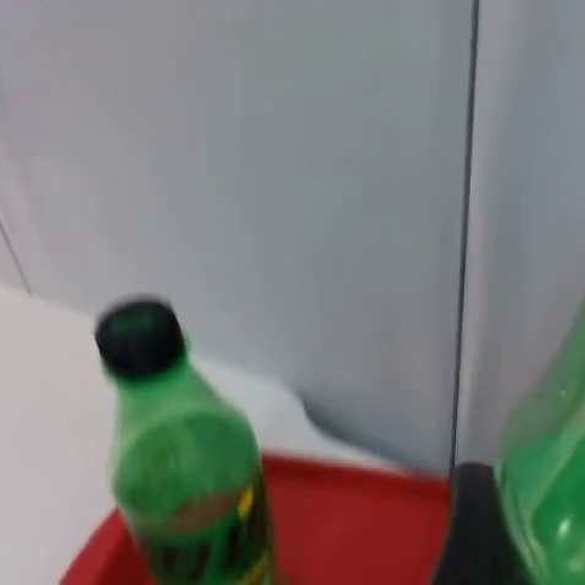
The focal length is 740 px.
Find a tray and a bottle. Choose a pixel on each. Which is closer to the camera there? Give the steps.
Tray: pixel (350, 524), depth ~ 48.5 cm
Bottle: pixel (188, 486), depth ~ 30.1 cm
Depths: 30.1 < 48.5
Answer: bottle
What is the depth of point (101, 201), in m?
0.517
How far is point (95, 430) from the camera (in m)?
0.558
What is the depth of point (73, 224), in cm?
55.2
